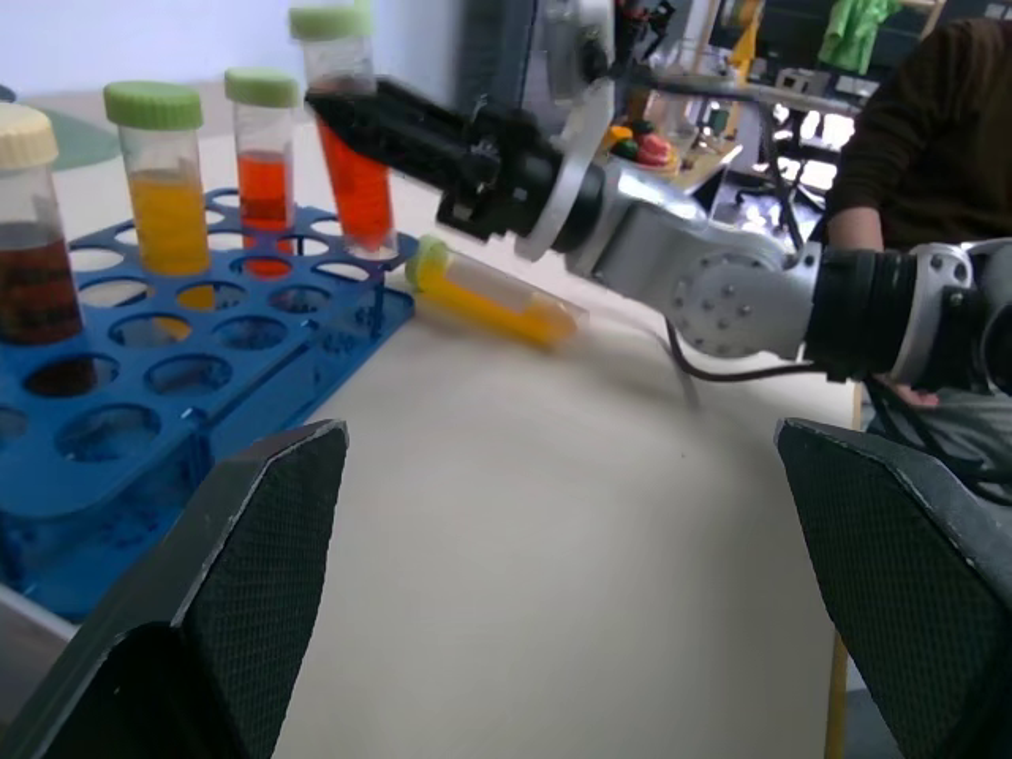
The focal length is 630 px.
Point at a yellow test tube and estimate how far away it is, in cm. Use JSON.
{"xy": [492, 302], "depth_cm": 37.5}
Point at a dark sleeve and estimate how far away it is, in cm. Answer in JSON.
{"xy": [933, 143], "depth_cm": 99.3}
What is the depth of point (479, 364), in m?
0.345
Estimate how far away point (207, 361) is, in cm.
23.6
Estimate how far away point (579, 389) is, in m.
0.337
